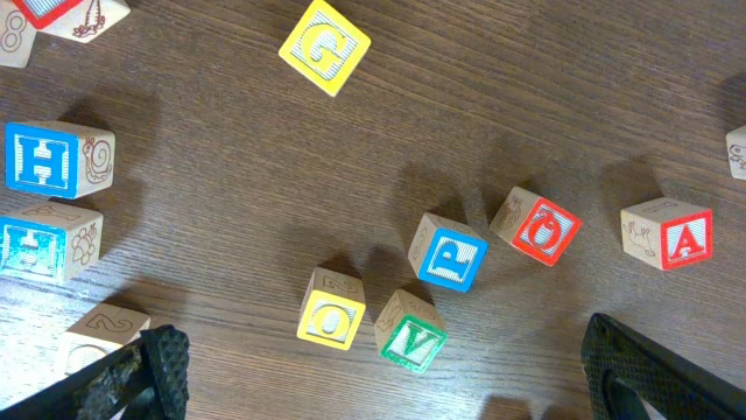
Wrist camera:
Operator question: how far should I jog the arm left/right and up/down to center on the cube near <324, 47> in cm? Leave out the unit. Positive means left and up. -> [+2.1, +6.4]
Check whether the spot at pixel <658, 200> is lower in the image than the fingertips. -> no
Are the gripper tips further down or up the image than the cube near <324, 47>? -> down
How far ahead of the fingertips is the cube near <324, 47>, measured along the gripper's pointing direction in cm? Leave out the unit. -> 11.2
